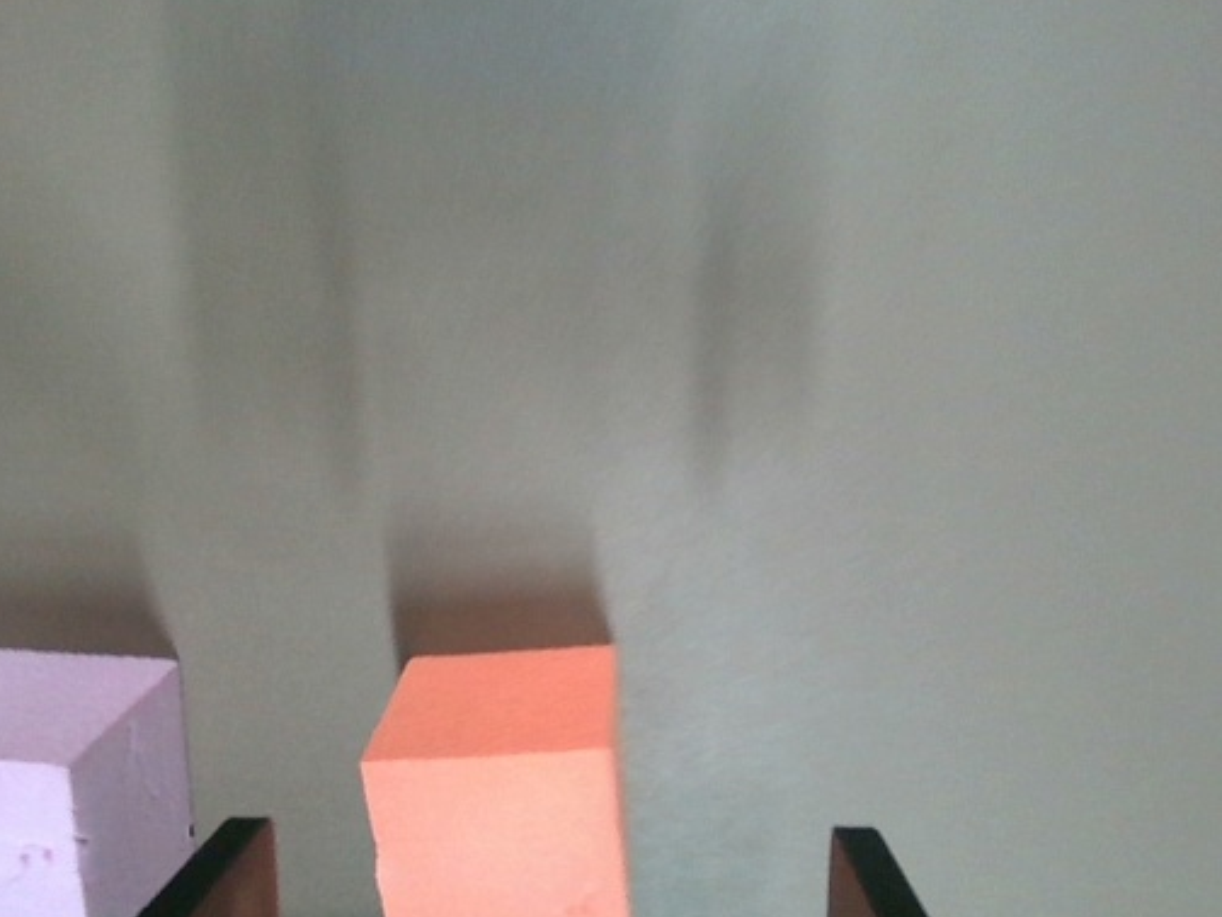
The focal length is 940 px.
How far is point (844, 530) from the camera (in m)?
0.261
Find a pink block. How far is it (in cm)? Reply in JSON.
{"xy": [10, 799], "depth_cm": 22.0}
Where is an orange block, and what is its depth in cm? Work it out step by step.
Pixel: (490, 762)
Opposite edges: (375, 825), (622, 810)
Apparent span = √((622 − 375)² + (825 − 810)²) = 247 px
Real span ≈ 5.6 cm
Distance from the camera = focal length × real span / apparent span = 940 × 5.6 / 247 = 21.3 cm
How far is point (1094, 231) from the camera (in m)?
0.241
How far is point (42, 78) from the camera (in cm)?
23.3
